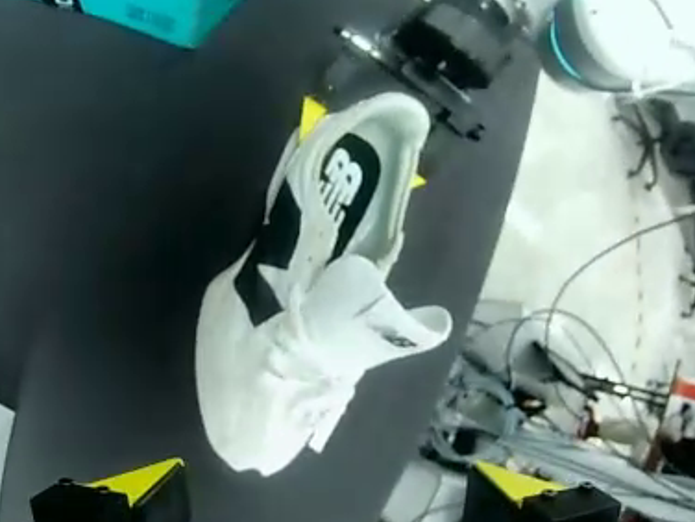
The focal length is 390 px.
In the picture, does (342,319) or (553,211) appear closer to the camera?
(342,319)

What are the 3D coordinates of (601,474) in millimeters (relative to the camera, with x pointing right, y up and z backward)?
(591, -454, -650)

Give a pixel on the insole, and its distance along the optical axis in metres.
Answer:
(333, 186), 0.299 metres

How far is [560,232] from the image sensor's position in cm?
171.7

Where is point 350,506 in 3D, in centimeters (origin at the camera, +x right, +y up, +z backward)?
(0.5, -24.3, -33.6)

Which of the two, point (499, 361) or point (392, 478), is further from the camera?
point (499, 361)

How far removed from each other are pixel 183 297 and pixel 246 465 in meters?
0.14

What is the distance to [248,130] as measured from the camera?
12.28 inches

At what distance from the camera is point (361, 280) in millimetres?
182

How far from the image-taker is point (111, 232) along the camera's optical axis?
0.856ft

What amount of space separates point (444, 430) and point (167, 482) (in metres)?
1.19

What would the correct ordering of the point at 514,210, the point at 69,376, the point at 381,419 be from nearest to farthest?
the point at 69,376 < the point at 381,419 < the point at 514,210

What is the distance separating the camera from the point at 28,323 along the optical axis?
0.23m

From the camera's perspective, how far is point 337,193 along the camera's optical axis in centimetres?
30.0

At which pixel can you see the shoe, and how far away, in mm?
(311,293), 216 mm

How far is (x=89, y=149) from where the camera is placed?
25.4 centimetres

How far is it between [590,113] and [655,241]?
1237 mm

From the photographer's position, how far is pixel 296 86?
33.3cm

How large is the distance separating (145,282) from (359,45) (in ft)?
0.81
